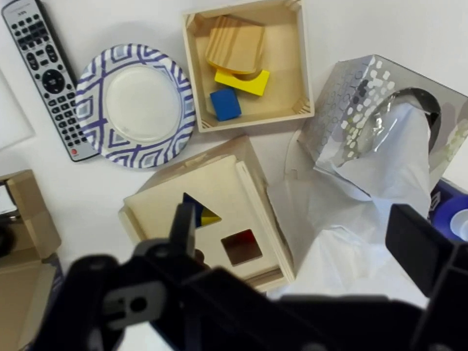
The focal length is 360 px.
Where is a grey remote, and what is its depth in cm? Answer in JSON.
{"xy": [52, 80], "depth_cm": 44.6}
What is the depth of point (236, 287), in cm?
9.1
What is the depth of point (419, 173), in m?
0.275
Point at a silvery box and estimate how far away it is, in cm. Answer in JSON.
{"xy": [364, 92], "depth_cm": 31.1}
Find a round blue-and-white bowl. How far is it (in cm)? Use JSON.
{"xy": [136, 105], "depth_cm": 46.4}
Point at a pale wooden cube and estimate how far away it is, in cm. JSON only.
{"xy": [230, 205], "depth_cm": 35.5}
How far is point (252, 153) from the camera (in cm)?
43.9
